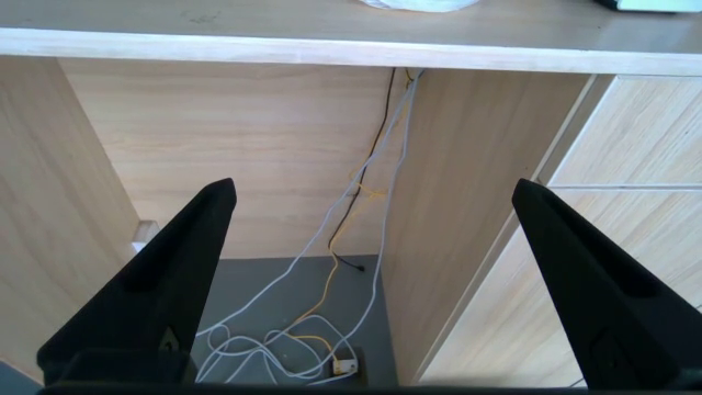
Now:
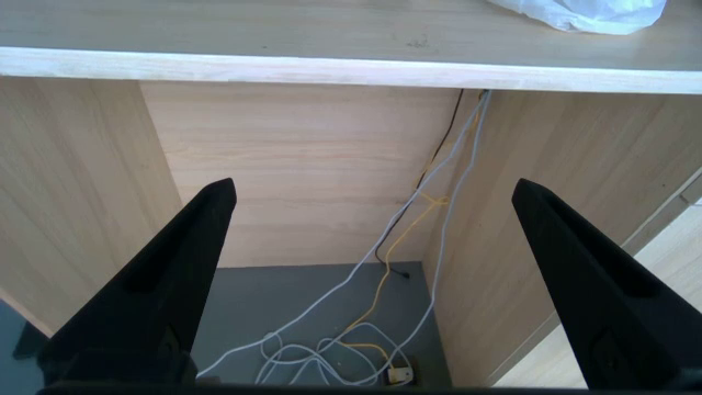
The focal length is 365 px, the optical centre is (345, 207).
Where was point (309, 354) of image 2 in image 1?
[255, 346]
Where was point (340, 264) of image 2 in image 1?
[290, 257]
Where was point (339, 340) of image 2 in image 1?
[287, 332]
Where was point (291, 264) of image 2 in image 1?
[247, 257]
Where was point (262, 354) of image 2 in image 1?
[208, 346]
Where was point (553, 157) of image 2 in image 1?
[457, 145]
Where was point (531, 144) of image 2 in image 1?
[443, 133]
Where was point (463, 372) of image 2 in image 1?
[405, 364]
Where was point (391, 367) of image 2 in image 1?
[334, 358]
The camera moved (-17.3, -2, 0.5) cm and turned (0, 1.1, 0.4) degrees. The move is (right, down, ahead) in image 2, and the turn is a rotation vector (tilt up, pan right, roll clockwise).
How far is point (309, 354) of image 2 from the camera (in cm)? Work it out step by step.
Same point in image 1: (255, 346)
Lens distortion: small
Without the rotation = (255, 346) rotated by (0, -1.1, -0.4) degrees = (249, 347)
Shift in x = 249 - 309 = -60 px
Pixels from centre = 249 - 345 = -96 px
Depth = (focal length * move right - pixels from centre * move ahead) / shift = (365 * (-17.3) - (-96) * 0.5) / (-60) = (-6314.5 - (-48)) / (-60) = -6266.5 / (-60) = 104.4 cm
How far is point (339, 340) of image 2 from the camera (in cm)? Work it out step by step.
Same point in image 1: (287, 332)
Lens distortion: small
Without the rotation = (287, 332) rotated by (0, -1.1, -0.4) degrees = (281, 333)
Shift in x = 281 - 339 = -58 px
Pixels from centre = 281 - 345 = -64 px
Depth = (focal length * move right - pixels from centre * move ahead) / shift = (365 * (-17.3) - (-64) * 0.5) / (-58) = (-6314.5 - (-32)) / (-58) = -6282.5 / (-58) = 108.3 cm
